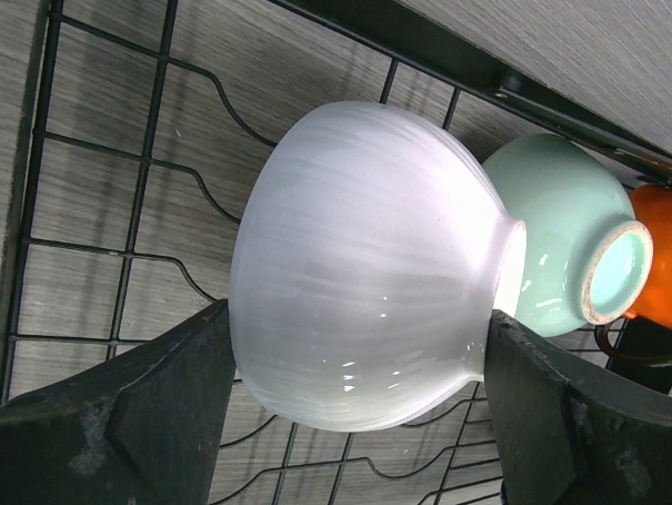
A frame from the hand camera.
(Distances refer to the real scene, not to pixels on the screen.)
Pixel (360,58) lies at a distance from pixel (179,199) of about 10.4 cm.
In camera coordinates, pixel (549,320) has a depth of 22.7 cm.
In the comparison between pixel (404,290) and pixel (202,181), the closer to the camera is pixel (404,290).
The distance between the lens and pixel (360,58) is 22.4 cm.
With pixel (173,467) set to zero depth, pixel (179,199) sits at 10.7 cm.
